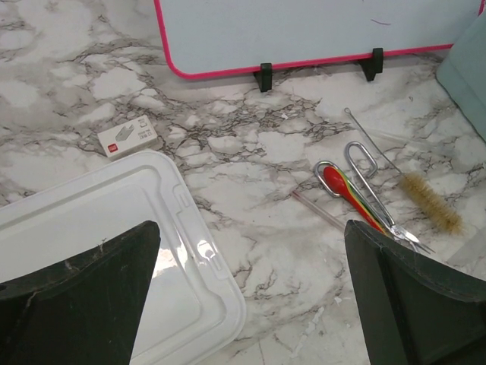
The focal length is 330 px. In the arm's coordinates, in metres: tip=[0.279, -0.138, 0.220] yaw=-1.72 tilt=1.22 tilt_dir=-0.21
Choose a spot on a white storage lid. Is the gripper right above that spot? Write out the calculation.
White storage lid: at (55, 224)
Where the gripper would land: (226, 270)
Offset right in the picture ≈ -0.168 m
Offset up in the picture ≈ 0.041 m
Picture right, in the arm's axes = (cos(yaw), sin(yaw)) = (cos(-1.72), sin(-1.72)) = (-0.149, -0.989)
Picture up, in the arm's axes = (-sin(yaw), cos(yaw)) = (0.989, -0.149)
Move = offset right × picture right + offset up × picture up = -0.168 × (-0.149, -0.989) + 0.041 × (0.989, -0.149) = (0.066, 0.160) m
Target = tip + move = (0.279, -0.138) + (0.066, 0.160) = (0.345, 0.022) m
Length of the move = √(0.066² + 0.160²) = 0.173 m
Lined up (within 0.02 m)? 0.173 ≥ 0.02, so no
